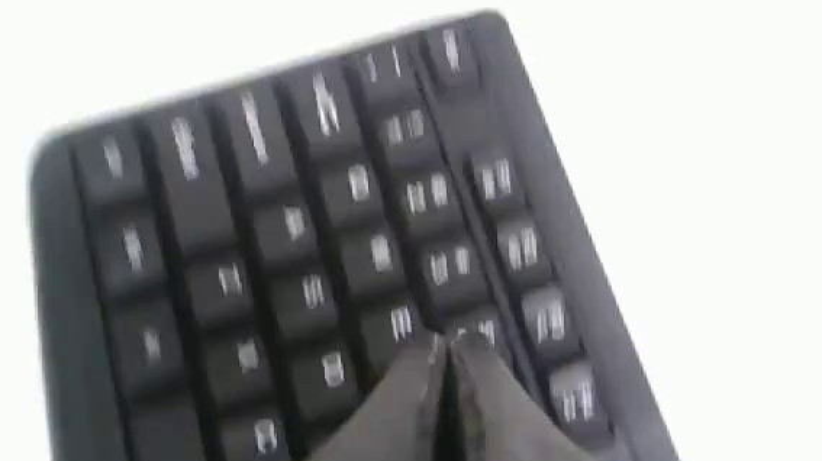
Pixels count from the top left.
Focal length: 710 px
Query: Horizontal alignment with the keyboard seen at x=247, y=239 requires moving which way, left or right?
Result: left
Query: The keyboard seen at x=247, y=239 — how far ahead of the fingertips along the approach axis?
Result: 6.8 centimetres
